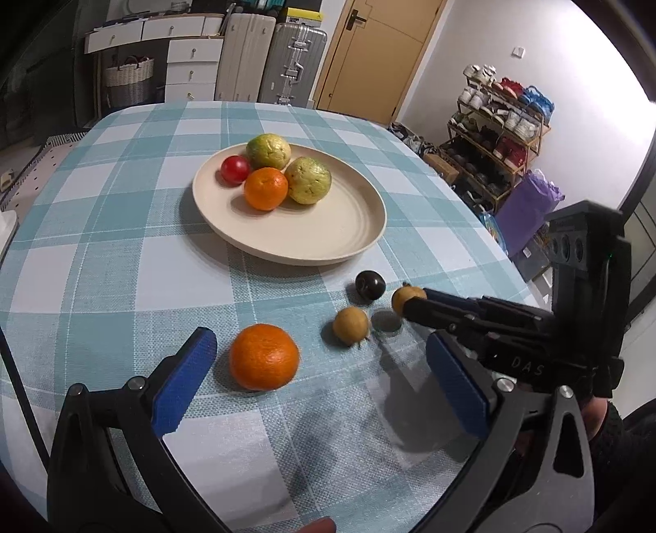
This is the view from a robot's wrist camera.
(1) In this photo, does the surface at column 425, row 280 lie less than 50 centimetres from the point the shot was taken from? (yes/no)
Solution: Yes.
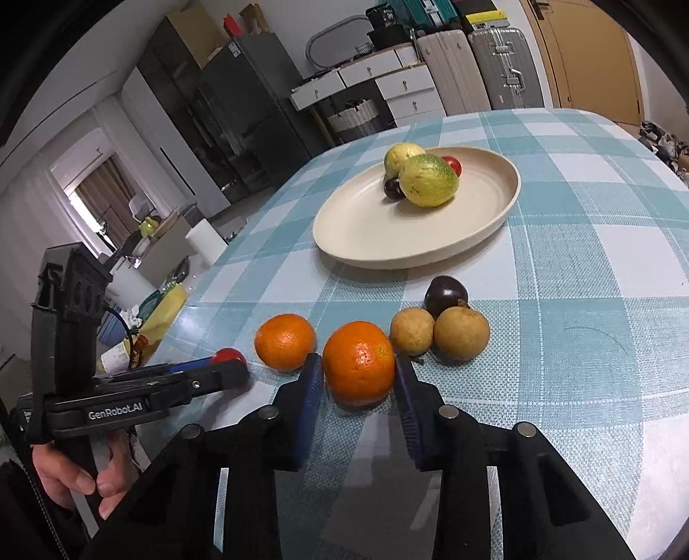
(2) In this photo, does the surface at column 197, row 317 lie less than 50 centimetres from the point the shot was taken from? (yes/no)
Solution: Yes.
